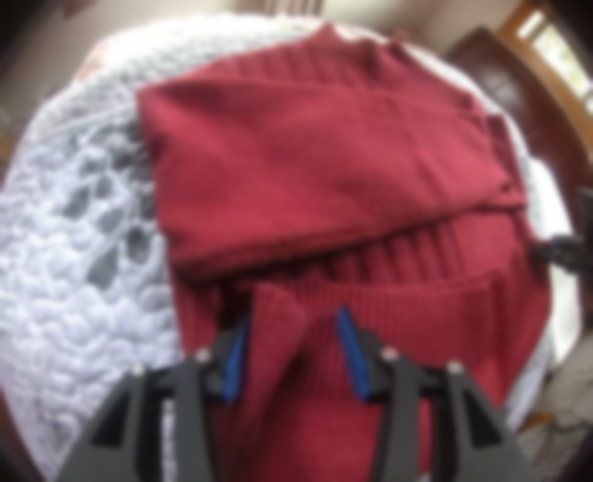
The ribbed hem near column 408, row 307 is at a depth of 0.124 m.
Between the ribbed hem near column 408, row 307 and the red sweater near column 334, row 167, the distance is 0.097 m.
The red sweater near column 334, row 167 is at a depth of 0.131 m.
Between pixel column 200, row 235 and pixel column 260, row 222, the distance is 0.030 m.
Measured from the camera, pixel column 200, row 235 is 0.098 m away.
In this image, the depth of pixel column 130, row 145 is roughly 0.128 m.
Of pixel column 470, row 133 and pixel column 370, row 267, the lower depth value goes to pixel column 370, row 267.
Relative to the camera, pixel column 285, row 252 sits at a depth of 0.110 m.
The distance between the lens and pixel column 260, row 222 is 0.111 m.
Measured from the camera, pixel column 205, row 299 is 0.109 m away.
